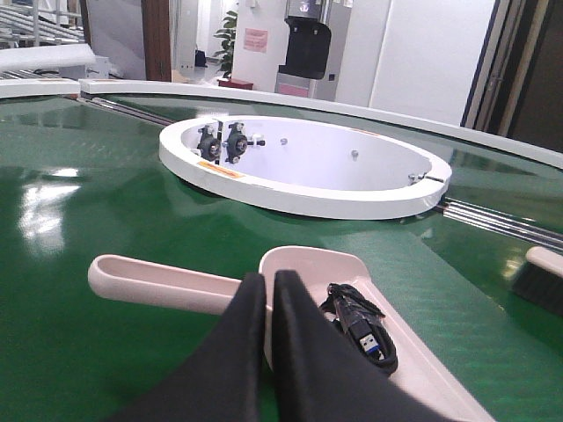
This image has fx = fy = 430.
(1) How far is the spot at pixel (x=453, y=345) from where the picture was taken? Measure in m. Just the number.
Solution: 0.401
(2) Depth-wise, which is further back, the spot at pixel (x=365, y=207) or the spot at pixel (x=434, y=135)?
Solution: spot at pixel (x=434, y=135)
(3) How far is the spot at pixel (x=45, y=112) from where the picture was taken? Measure in m. Just the number.
Solution: 1.034
(4) How much distance separates the camera from the spot at pixel (x=241, y=218)? Measure in m. Just the number.
Solution: 0.601
(5) whats closer to the camera the spot at pixel (x=88, y=216) or the spot at pixel (x=19, y=381)
Solution: spot at pixel (x=19, y=381)
